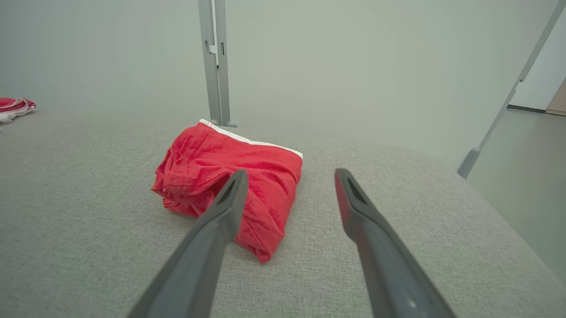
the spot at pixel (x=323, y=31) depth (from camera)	64.0 cm.
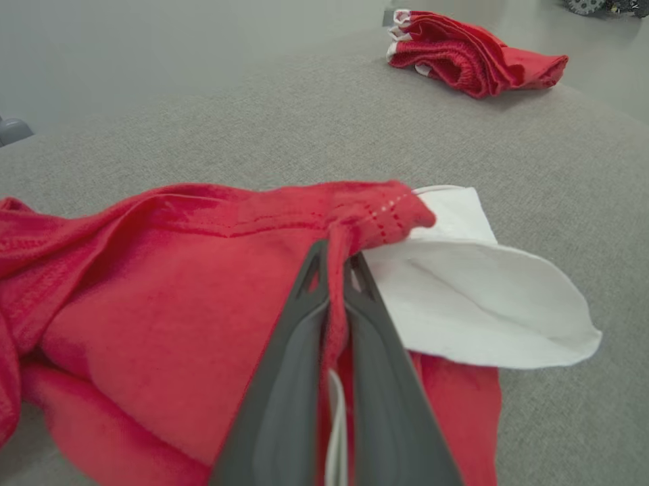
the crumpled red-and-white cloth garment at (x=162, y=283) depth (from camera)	12.7 cm.
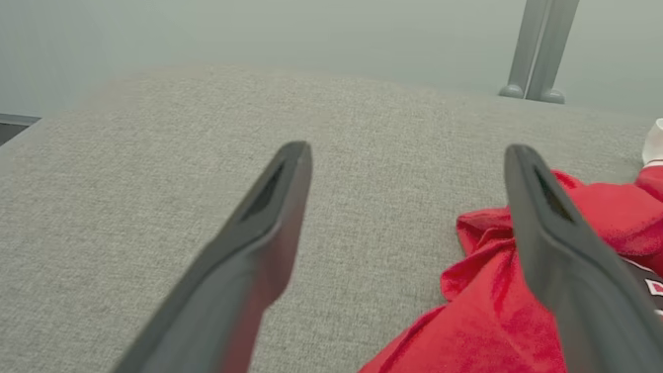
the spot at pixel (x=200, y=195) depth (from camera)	30.7 cm.
